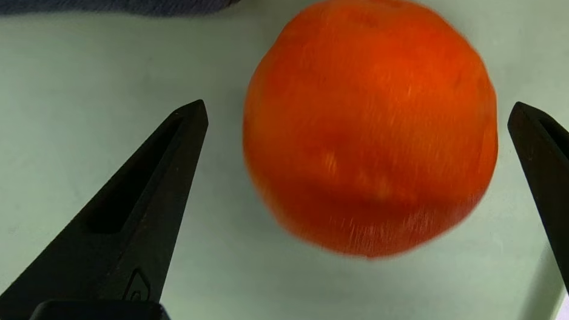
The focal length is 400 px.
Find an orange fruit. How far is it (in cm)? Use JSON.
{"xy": [371, 104], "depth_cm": 8.2}
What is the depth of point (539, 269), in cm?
18.8
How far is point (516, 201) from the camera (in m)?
0.17
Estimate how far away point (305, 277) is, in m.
0.18
